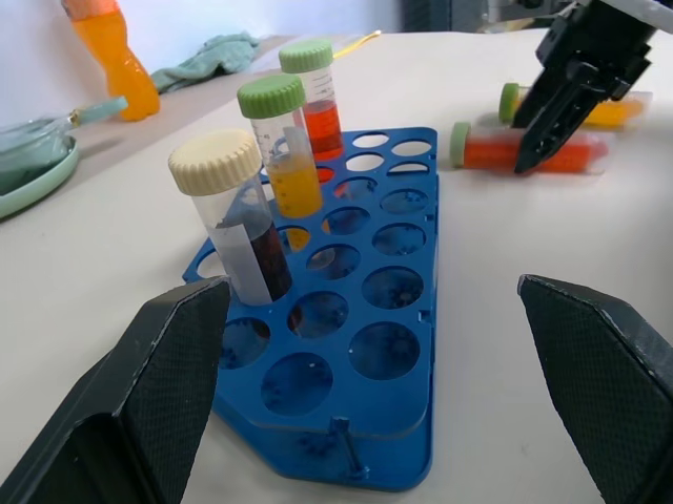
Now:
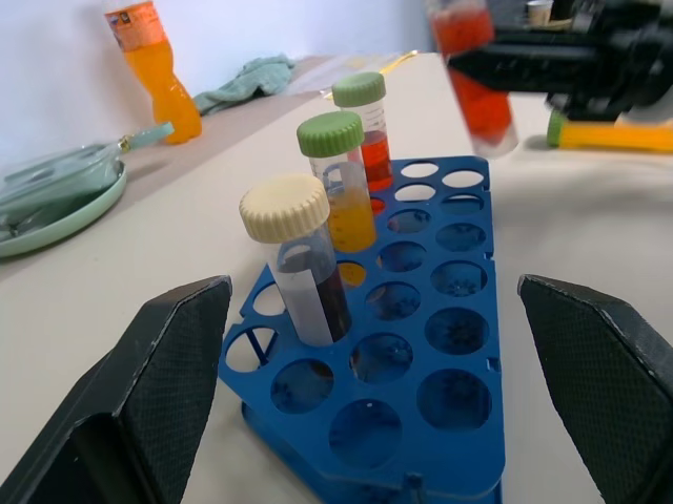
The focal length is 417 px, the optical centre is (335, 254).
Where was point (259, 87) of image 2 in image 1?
[220, 65]
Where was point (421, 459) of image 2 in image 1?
[347, 404]
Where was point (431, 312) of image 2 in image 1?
[370, 271]
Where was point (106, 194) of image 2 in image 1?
[55, 170]
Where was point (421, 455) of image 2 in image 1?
[348, 400]
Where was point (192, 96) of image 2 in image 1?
[150, 72]
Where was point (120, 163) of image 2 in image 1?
[70, 138]
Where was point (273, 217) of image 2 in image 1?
[200, 168]
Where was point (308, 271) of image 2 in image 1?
[241, 226]
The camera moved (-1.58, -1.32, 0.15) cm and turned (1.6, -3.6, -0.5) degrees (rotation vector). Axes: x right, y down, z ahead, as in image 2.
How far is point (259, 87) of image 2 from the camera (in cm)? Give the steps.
Match in image 1: (220, 65)
Lens distortion: small
Corrected for the turn = (220, 65) rotated by (-1.6, 3.6, 0.5) degrees = (250, 81)
Shift in x = 250 − 259 = -9 px, too small to triangulate
Depth by eye ≈ 73.2 cm
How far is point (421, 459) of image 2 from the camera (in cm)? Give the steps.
Match in image 1: (347, 404)
Lens distortion: small
Corrected for the turn = (347, 404) rotated by (-1.6, 3.6, 0.5) degrees = (372, 418)
Shift in x = 372 − 421 = -49 px
Pixels from centre = 372 − 335 = 37 px
Depth = (focal length × move right − pixels from centre × move ahead) / shift = (417 × (-1.58) − 37 × 0.15) / (-49) = (-658.86 − 5.55) / (-49) = -664.41 / (-49) = 13.6 cm
